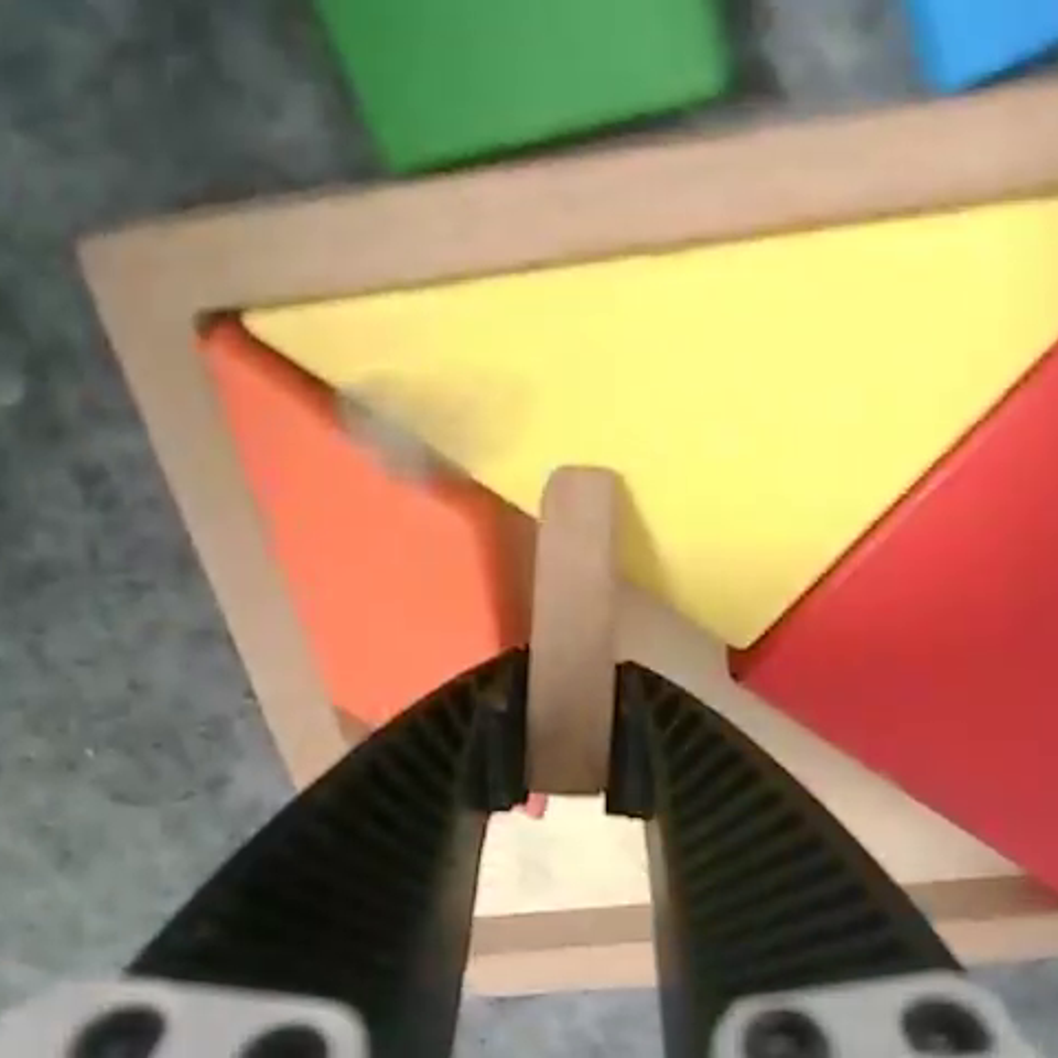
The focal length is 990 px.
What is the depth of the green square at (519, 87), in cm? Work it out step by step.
Physical size ≈ 3.7 cm
Edge pixels: (349, 87), (726, 87)
Size in pixels = 726 - 349 = 377 px
Distance from the camera = focal length * physical size / size in pixels = 990 * 3.7 / 377 = 9.7 cm
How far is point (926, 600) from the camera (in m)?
0.123
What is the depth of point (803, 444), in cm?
11.5
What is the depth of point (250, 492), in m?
0.119
